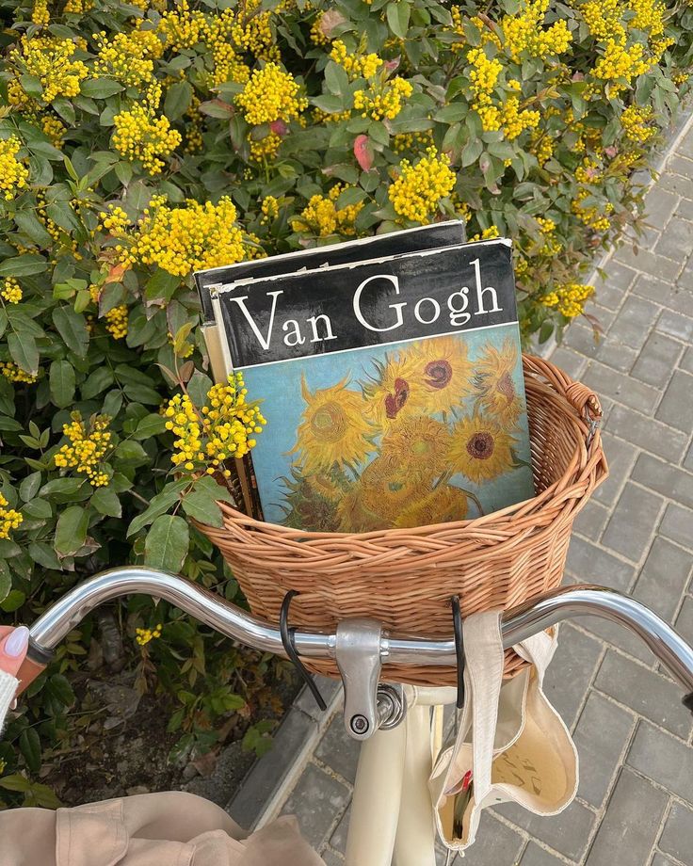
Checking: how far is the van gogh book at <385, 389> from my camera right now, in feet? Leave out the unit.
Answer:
3
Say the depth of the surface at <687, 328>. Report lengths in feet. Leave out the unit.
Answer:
8
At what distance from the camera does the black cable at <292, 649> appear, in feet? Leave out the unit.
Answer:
3
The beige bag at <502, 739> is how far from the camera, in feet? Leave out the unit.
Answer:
3
